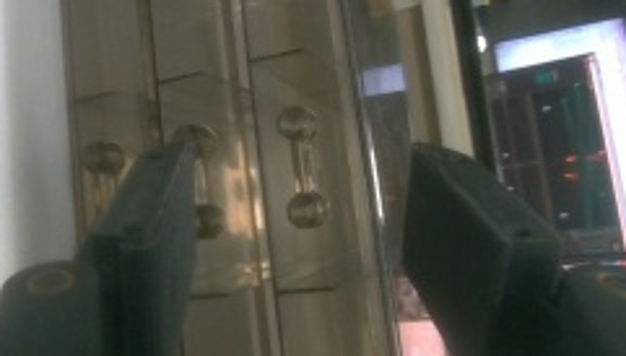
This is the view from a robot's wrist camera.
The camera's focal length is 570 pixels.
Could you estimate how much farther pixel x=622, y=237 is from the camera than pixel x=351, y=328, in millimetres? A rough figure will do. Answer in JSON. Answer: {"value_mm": 1458}
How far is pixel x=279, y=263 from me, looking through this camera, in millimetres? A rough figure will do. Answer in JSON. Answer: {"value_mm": 171}
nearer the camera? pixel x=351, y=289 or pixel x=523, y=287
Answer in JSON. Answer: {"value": "pixel x=523, y=287"}
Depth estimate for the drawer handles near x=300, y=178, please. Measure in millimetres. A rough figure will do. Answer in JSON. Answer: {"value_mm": 169}
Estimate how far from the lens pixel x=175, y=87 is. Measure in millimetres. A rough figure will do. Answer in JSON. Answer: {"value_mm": 182}
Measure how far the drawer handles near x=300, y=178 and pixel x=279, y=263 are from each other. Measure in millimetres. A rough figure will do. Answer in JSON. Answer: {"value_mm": 26}
